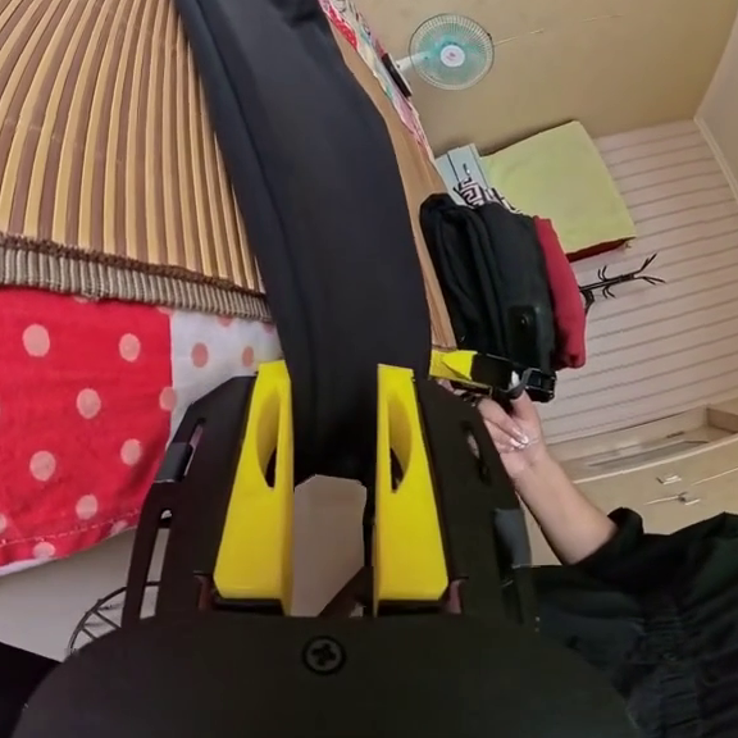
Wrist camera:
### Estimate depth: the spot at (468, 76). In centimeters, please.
130.4 centimeters

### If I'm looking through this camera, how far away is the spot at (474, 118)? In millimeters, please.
2031 millimeters

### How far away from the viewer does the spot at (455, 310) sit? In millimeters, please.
719 millimeters

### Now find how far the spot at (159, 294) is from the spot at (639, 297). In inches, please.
120.1 inches

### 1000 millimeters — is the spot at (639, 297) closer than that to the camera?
No

